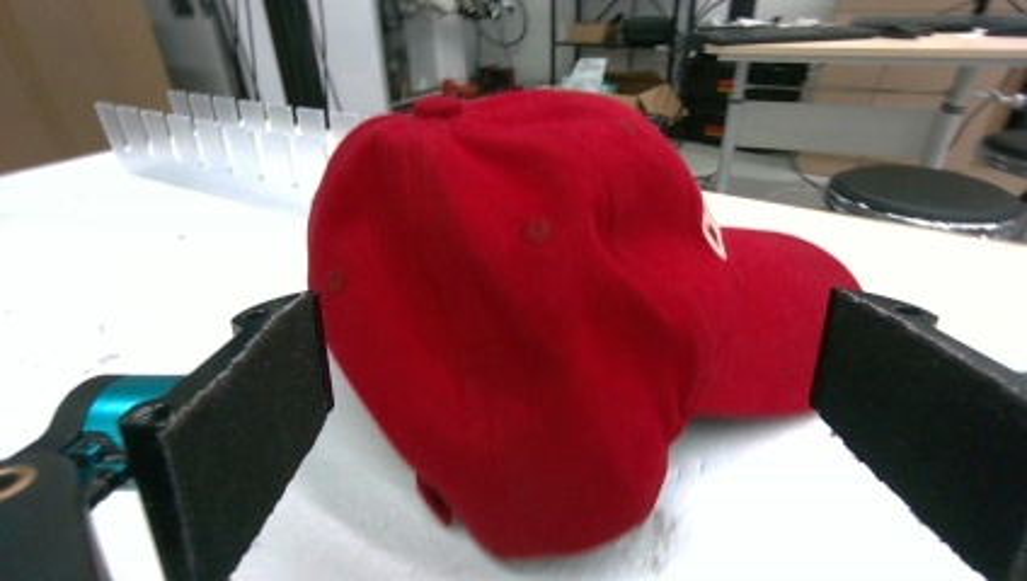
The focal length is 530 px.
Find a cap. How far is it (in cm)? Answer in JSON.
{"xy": [521, 318], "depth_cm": 14.0}
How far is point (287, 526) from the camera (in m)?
0.17
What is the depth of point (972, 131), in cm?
176.4
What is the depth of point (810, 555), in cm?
16.0
